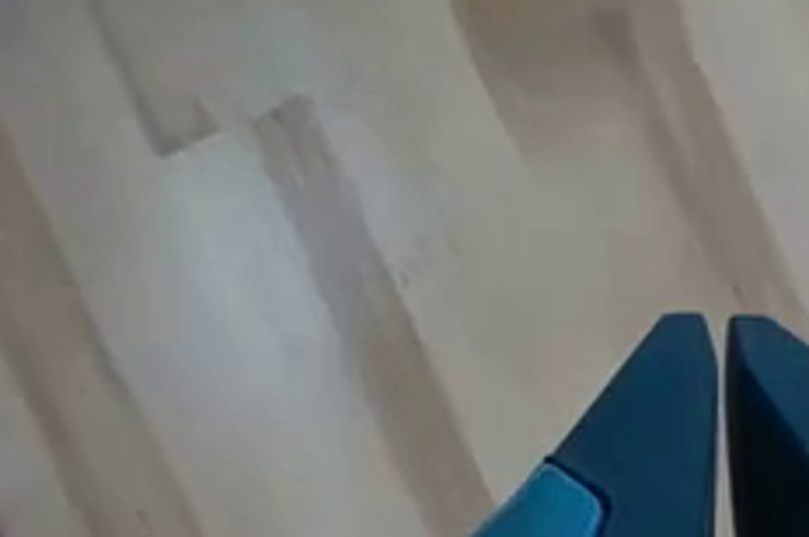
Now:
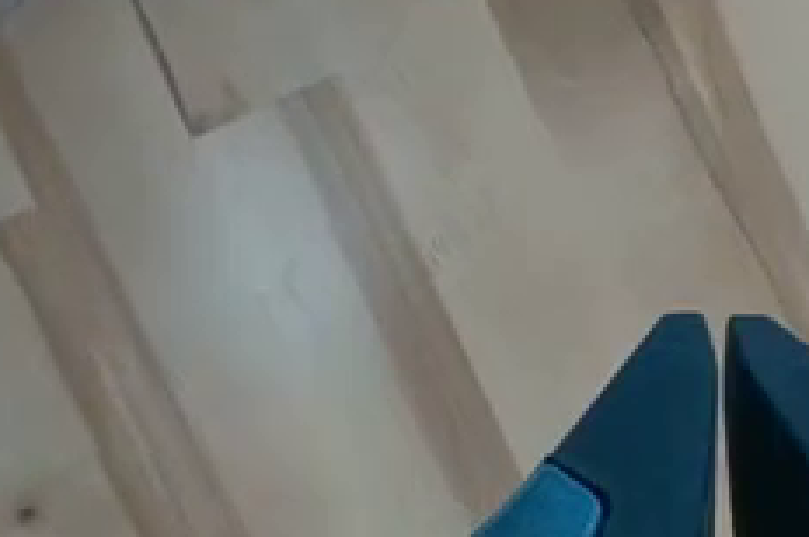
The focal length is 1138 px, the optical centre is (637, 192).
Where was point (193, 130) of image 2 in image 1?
[161, 151]
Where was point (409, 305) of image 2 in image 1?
[379, 326]
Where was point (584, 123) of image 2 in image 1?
[554, 143]
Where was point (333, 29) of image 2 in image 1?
[302, 50]
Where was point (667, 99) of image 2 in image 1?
[638, 119]
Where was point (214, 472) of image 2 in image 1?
[182, 496]
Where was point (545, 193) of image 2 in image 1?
[516, 213]
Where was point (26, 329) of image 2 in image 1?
out of view
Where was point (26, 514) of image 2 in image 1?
out of view
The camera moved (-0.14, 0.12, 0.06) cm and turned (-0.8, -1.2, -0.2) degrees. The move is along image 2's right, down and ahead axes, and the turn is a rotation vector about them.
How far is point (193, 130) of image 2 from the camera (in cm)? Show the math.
Match in image 1: (161, 151)
Lens distortion: small
Corrected for the turn = (161, 151) rotated by (0.8, 1.2, 0.2) degrees = (189, 134)
Parallax in x = 189 - 193 = -4 px, too small to triangulate
Depth ≈ 30.4 cm
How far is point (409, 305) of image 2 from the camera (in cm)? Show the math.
Match in image 1: (379, 326)
Lens distortion: small
Corrected for the turn = (379, 326) rotated by (0.8, 1.2, 0.2) degrees = (404, 308)
Parallax in x = 404 - 409 = -5 px, too small to triangulate
Depth ≈ 30.7 cm
